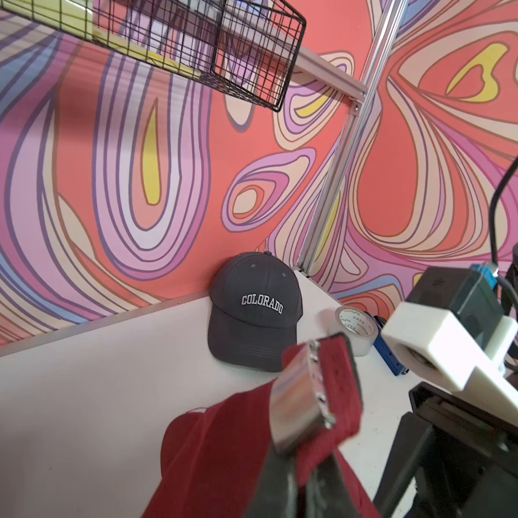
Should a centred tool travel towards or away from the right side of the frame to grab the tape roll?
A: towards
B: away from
A: towards
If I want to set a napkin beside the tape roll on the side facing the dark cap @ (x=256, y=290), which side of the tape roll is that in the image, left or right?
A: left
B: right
A: left
